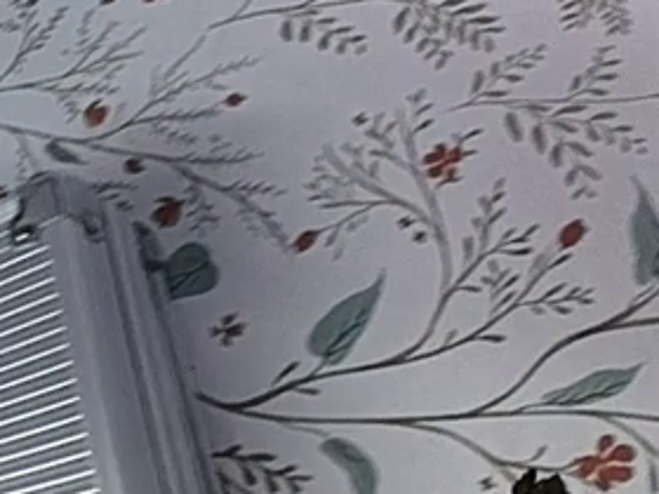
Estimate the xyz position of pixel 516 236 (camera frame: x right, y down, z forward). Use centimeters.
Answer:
(5.7, -0.2, 24.2)

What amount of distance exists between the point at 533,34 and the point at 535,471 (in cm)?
13.9

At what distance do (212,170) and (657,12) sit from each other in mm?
163

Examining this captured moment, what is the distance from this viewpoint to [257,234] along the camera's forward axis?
10.44 inches

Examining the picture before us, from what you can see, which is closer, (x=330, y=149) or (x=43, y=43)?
(x=330, y=149)

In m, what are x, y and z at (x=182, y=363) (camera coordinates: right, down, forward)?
(-0.047, 0.038, 0.257)

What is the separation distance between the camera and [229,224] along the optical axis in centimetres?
26.9

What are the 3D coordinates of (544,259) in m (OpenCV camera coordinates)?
(0.065, 0.005, 0.238)

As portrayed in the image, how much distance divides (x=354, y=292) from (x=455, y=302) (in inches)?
1.25

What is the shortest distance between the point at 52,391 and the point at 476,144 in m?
0.148

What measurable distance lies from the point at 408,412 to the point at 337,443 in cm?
2.3

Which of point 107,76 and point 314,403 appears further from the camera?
point 107,76

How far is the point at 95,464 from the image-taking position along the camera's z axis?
0.187 m

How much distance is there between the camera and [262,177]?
27.1 centimetres

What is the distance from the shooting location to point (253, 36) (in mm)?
289

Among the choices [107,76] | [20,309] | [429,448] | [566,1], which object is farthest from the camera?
[107,76]

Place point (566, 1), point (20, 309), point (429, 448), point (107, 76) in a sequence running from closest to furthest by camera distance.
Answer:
point (20, 309), point (429, 448), point (566, 1), point (107, 76)

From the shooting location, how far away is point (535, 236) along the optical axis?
24.1 cm

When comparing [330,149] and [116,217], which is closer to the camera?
[116,217]

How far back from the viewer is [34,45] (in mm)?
319

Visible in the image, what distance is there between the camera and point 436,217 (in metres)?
0.251

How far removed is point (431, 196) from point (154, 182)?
100 mm

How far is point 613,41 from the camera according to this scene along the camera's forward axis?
25.1 centimetres
